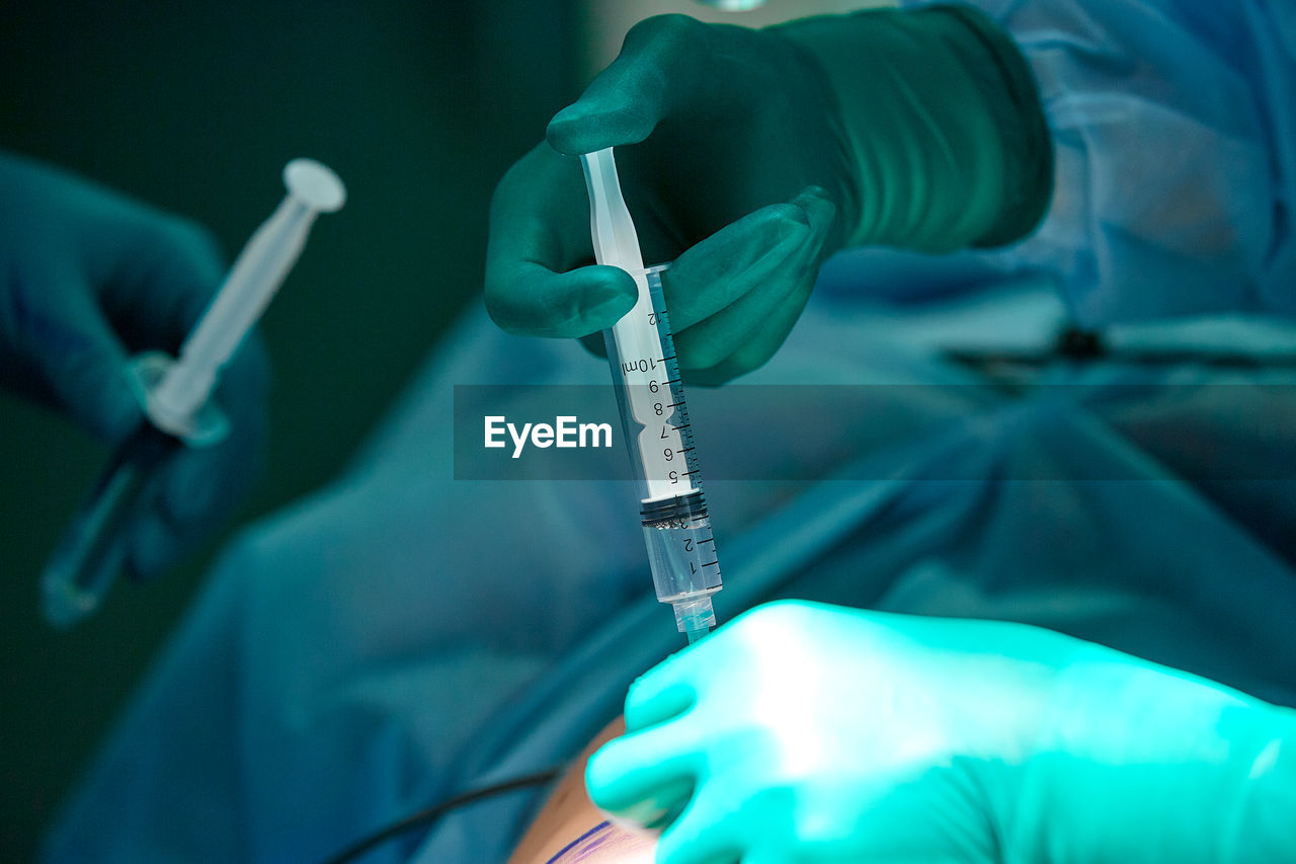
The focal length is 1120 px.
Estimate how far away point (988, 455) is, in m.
0.327
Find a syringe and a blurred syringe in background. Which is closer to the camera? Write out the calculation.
Syringe: pixel (655, 416), depth: about 24.1 cm
Blurred syringe in background: pixel (180, 401), depth: about 34.0 cm
Compare the depths: 24.1 < 34.0
Closer: syringe
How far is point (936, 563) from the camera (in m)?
0.300
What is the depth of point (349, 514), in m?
0.350
